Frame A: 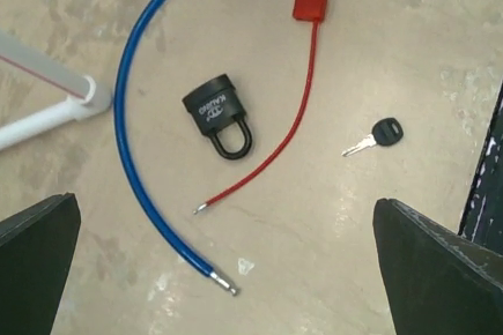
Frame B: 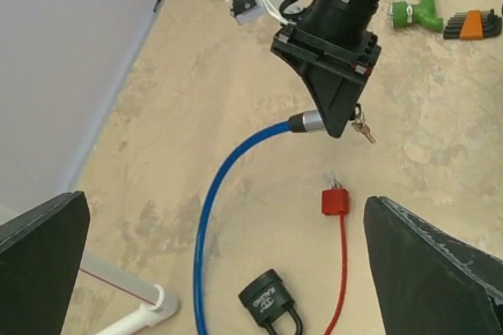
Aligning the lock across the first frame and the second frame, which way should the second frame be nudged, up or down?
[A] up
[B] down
[A]

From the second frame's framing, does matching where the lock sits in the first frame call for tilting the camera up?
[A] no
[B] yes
[A]

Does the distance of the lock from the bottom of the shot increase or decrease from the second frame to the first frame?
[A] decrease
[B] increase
[B]

